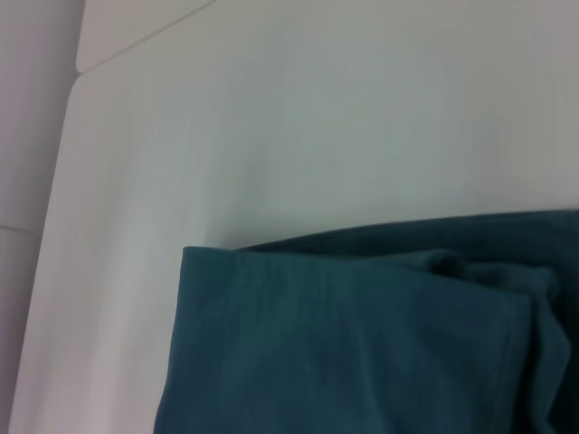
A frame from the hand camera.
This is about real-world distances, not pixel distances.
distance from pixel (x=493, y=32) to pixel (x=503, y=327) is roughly 0.15 metres
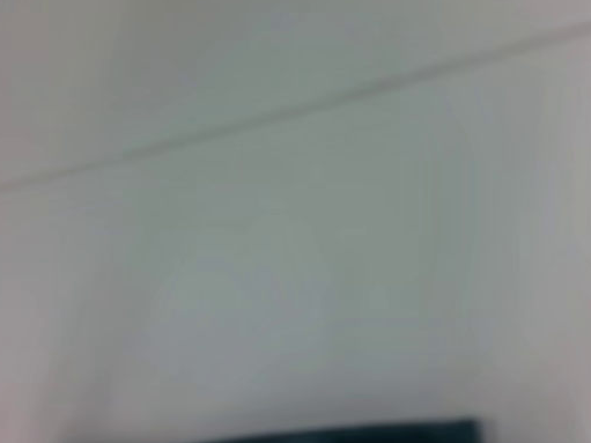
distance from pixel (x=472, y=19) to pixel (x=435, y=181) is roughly 0.09 metres
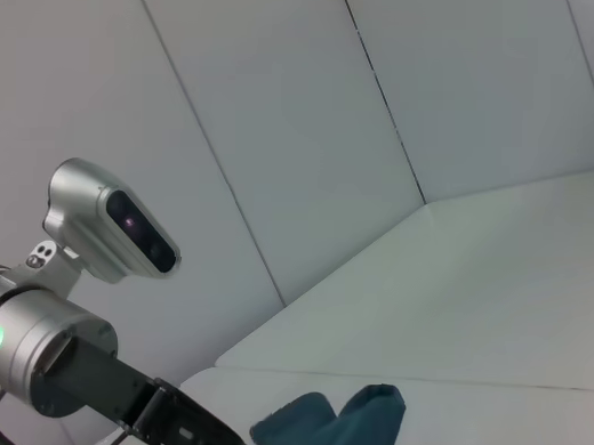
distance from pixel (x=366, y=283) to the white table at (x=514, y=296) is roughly 0.31 metres
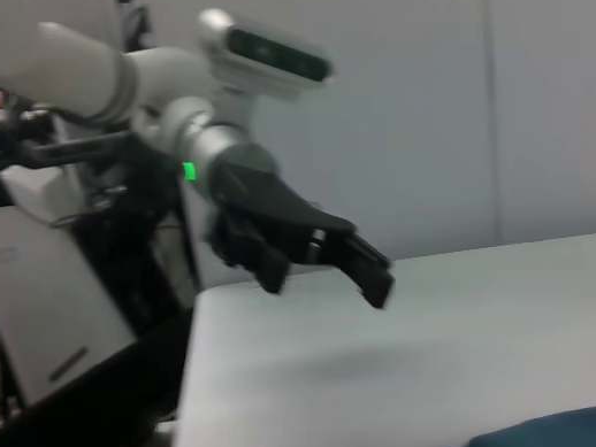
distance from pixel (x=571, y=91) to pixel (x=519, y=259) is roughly 0.24 metres
